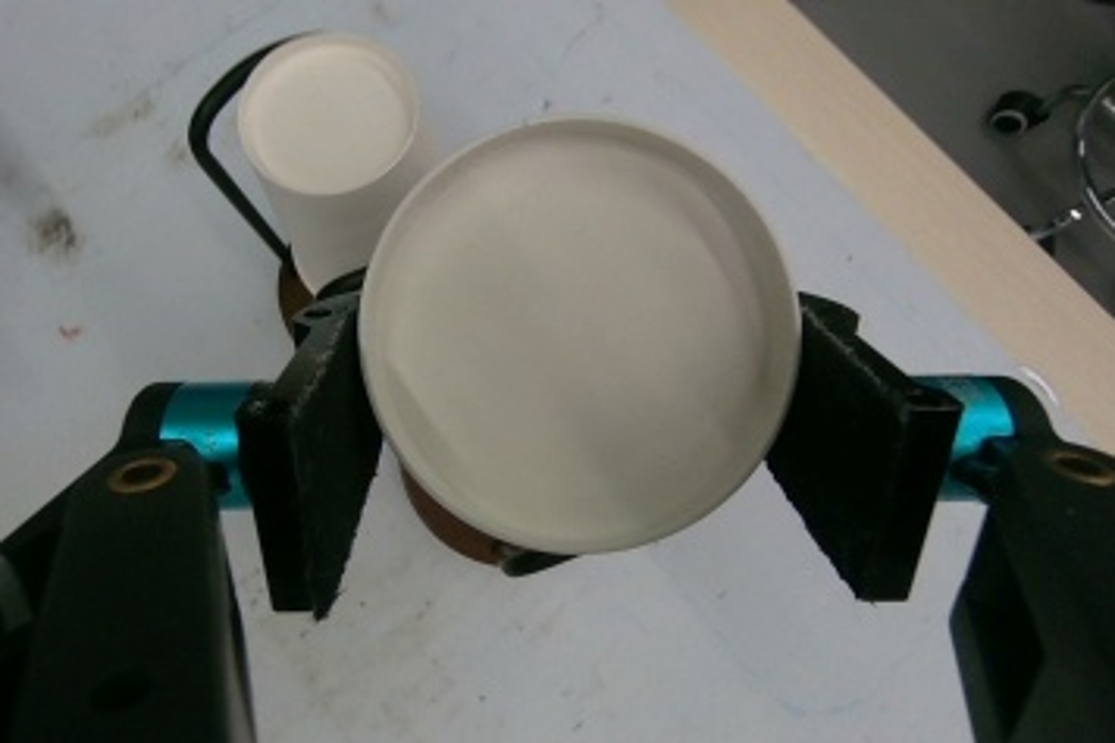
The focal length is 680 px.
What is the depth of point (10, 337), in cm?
33.8
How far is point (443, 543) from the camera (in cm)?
31.9
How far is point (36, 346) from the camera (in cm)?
33.7
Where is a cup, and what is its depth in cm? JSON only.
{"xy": [336, 145], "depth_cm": 19.9}
